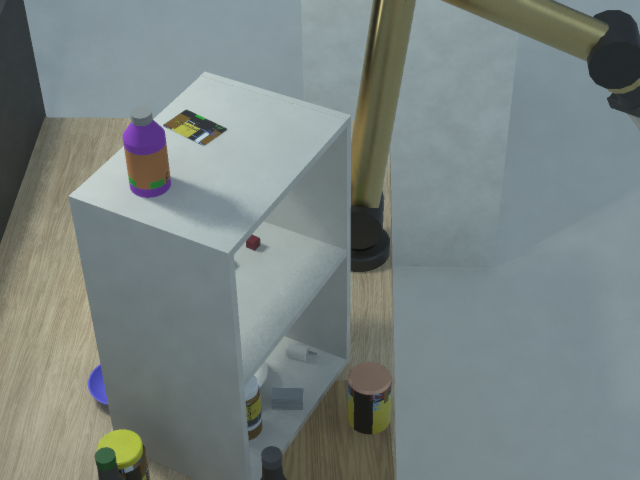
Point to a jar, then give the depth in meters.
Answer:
[127, 453], 1.895 meters

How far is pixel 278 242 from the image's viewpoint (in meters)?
2.048

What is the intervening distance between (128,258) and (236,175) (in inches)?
7.69

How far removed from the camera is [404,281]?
3474mm

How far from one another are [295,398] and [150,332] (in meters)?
0.369

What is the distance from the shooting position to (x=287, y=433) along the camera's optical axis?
2076 millimetres

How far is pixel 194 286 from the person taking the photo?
67.22 inches

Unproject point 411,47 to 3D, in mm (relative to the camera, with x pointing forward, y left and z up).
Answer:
(3041, -229, 481)

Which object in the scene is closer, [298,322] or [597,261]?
[298,322]

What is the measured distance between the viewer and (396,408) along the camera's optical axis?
311.5cm

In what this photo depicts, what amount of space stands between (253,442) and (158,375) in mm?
259

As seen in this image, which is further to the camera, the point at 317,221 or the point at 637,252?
the point at 637,252

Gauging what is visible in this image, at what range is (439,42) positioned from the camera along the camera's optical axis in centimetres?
302.9

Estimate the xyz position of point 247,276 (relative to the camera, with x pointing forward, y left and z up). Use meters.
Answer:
(1.985, 0.118, -0.060)

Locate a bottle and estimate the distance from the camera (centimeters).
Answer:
(146, 154), 167.1 centimeters

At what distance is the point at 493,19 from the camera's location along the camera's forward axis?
2033 millimetres

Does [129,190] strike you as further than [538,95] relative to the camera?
No

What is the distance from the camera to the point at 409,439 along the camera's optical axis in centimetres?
303.8

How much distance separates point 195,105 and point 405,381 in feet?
4.848
